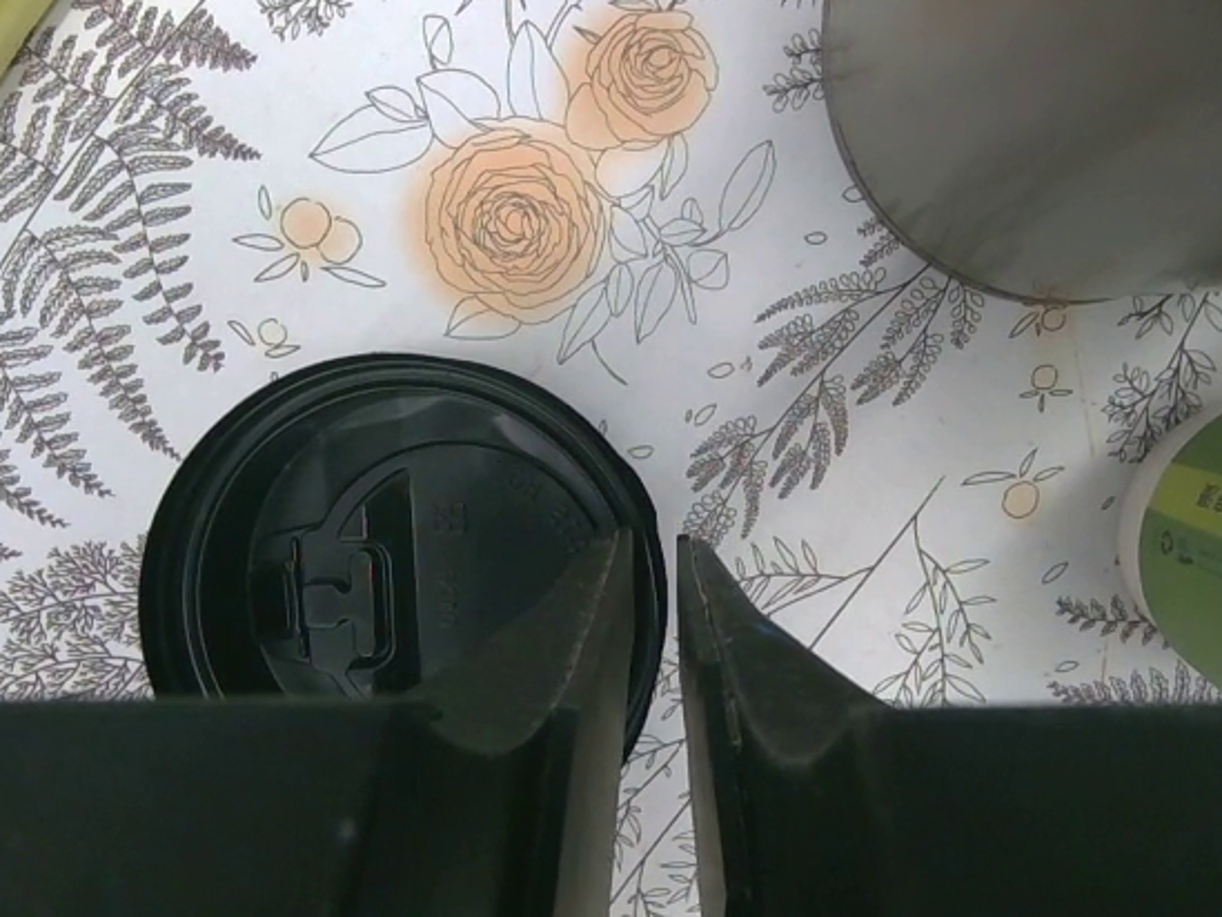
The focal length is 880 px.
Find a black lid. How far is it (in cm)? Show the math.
Pixel: (379, 508)
Opposite edges: (158, 509), (662, 569)
Size in pixels = √((662 − 158)² + (569 − 509)²) = 508 px
Physical size ≈ 9.0 cm
Distance = focal length × physical size / size in pixels = 880 × 9.0 / 508 = 15.6 cm
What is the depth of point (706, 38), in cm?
18.0
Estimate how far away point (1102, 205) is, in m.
0.120
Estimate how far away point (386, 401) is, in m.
0.161
